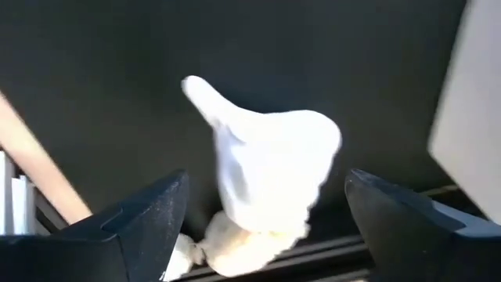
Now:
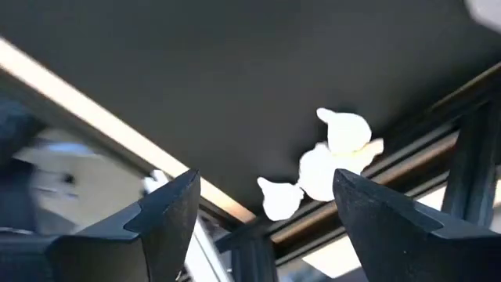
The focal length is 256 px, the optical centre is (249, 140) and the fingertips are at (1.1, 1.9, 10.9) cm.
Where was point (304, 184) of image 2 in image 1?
[209, 250]
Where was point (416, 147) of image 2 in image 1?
[338, 244]
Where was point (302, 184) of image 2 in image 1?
[206, 247]
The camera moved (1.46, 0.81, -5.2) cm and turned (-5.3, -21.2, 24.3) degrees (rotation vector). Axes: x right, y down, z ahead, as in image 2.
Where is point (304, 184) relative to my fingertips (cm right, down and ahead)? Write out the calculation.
In image 1: (209, 250)
Lens distortion: small
With the camera's turn undone = (209, 250) rotated by (5.3, 21.2, -24.3) degrees = (347, 214)
Parallax in x = 347 − 304 = 43 px
Pixels from centre = 347 − 249 = 98 px
Depth = (focal length × move right − pixels from centre × move ahead) ÷ parallax = (256 × 1.46 − 98 × (-5.2)) ÷ 43 = (373.76 − (-509.6)) ÷ 43 = 883.36 ÷ 43 = 20.5 cm
Right of the camera = (x − centre x) × depth ÷ focal length = (304 − 249) × 20.5 ÷ 256 = 4.4 cm
Down from the camera = (y − centre y) × depth ÷ focal length = (184 − 140) × 20.5 ÷ 256 = 3.5 cm
Offset = (right, down, depth) − fingertips = (4.4, 3.5, 20.5) − (1.1, 1.9, 10.9) = (3.3, 1.6, 9.6) cm
Would closing now pinch that exact spot? no
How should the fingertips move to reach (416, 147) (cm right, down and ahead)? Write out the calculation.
In image 1: (338, 244)
Lens distortion: small
With the camera's turn undone = (338, 244) rotated by (5.3, 21.2, -24.3) degrees = (502, 163)
Parallax in x = 502 − 416 = 86 px
Pixels from centre = 502 − 249 = 253 px
Depth = (focal length × move right − pixels from centre × move ahead) ÷ parallax = (256 × 1.46 − 253 × (-5.2)) ÷ 86 = (373.76 − (-1315.6)) ÷ 86 = 1689.36 ÷ 86 = 19.6 cm
Right of the camera ≈ 12.9 cm
Down from the camera ≈ 0.6 cm
Offset = (right, down, depth) − fingertips = (12.9, 0.6, 19.6) − (1.1, 1.9, 10.9) = (11.8, -1.3, 8.7) cm
Would closing now pinch that exact spot? no
